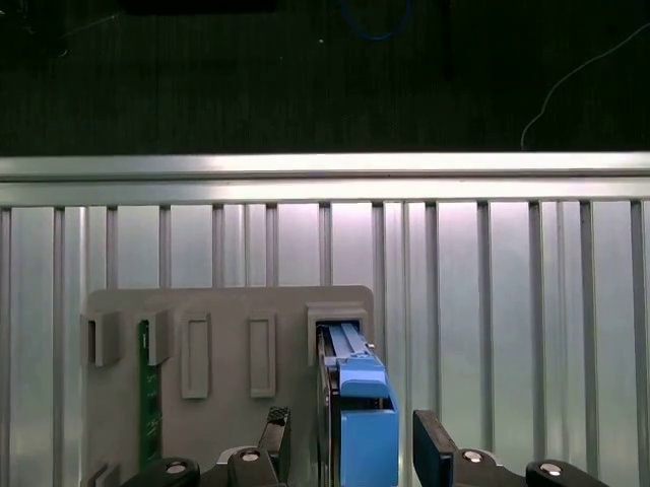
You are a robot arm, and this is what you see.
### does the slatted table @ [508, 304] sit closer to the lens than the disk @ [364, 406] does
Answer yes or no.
no

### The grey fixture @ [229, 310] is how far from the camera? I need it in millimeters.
Measured from the camera, the grey fixture @ [229, 310] is 286 millimeters away.

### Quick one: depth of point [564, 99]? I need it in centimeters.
From the lens, point [564, 99] is about 111.6 centimeters away.

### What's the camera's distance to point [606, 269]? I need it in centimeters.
The camera sees point [606, 269] at a depth of 30.2 centimeters.

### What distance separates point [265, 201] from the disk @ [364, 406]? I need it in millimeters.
From point [265, 201] to the disk @ [364, 406] it is 186 millimeters.

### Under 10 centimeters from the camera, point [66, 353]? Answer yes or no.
no

